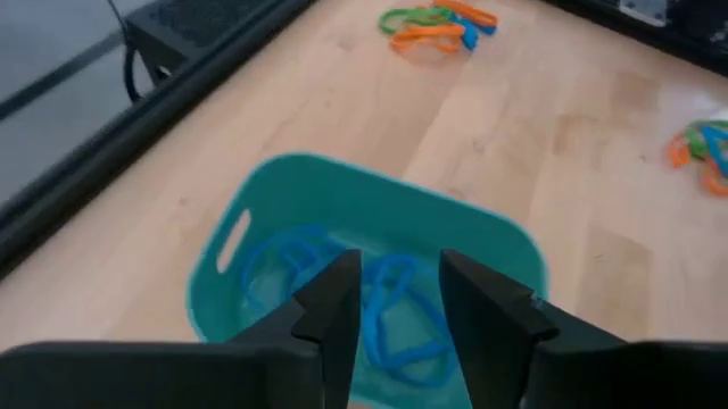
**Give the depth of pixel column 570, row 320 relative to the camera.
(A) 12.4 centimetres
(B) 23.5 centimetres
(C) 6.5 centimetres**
C

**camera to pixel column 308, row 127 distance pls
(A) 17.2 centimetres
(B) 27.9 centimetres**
B

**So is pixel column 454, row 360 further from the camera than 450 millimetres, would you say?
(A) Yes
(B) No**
B

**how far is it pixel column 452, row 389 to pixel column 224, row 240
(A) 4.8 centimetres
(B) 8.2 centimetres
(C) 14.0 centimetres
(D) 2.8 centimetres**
C

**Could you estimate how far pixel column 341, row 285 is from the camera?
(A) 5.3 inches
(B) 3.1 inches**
B

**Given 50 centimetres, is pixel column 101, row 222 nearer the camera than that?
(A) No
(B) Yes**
B

